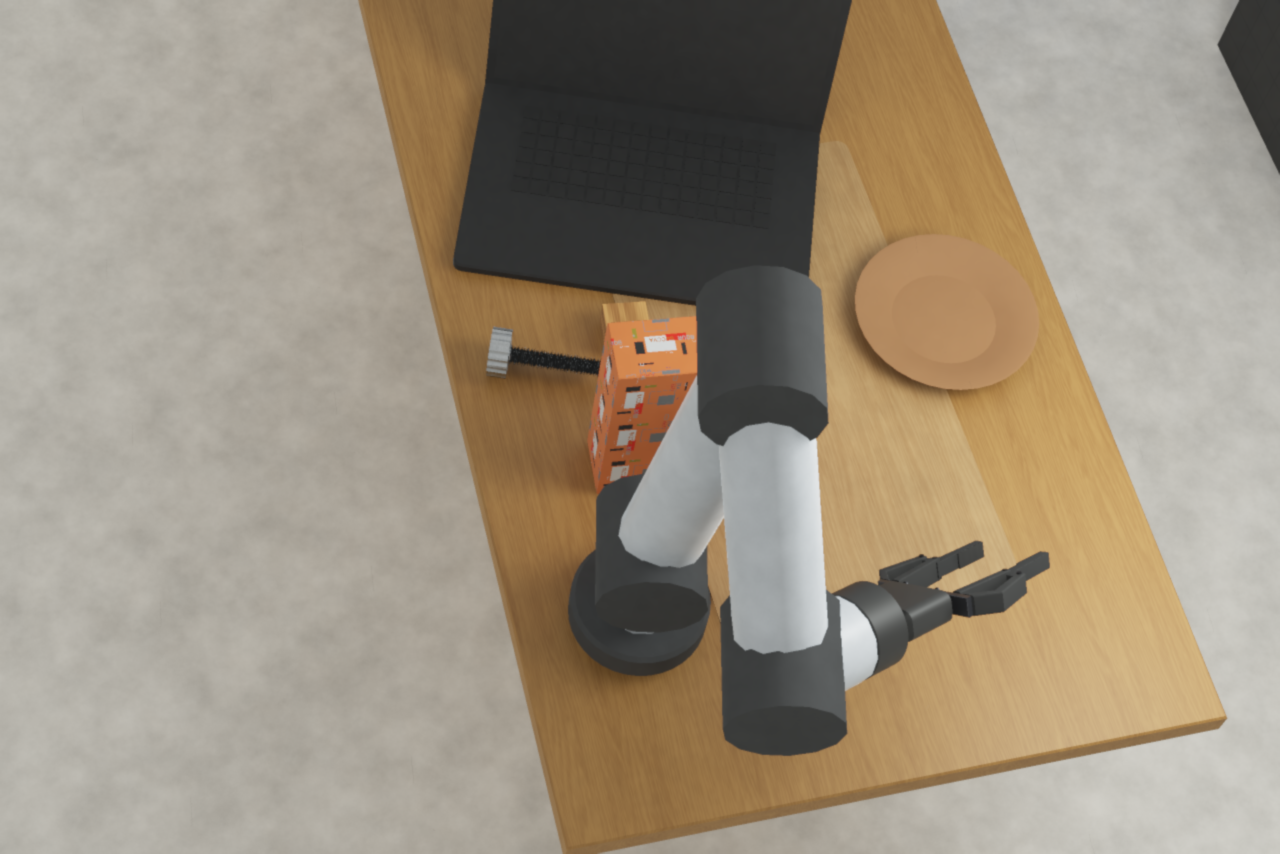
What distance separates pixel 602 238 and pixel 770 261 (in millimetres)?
170

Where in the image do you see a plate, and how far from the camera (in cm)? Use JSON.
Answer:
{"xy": [947, 311], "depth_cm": 223.9}

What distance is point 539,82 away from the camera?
7.579 ft

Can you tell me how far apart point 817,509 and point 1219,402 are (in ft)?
4.72

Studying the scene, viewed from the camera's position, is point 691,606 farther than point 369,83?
No

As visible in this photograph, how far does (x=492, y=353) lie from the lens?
2.11m

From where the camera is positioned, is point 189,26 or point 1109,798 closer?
point 1109,798

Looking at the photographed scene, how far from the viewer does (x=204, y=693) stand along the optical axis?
2605mm

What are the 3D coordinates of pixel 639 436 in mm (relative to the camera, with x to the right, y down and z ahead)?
(0, 9, 2010)

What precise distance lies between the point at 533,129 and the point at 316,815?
0.83m

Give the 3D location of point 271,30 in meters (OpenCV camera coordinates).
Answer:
(-0.517, -0.556, 3.129)

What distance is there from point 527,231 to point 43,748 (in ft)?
2.84

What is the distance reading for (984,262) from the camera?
226.2cm

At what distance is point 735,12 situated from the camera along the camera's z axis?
222.9cm

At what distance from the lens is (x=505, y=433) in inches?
83.30

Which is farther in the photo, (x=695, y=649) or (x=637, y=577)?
(x=695, y=649)

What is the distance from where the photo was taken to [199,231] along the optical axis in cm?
294.1

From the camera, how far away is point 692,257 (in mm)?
2229
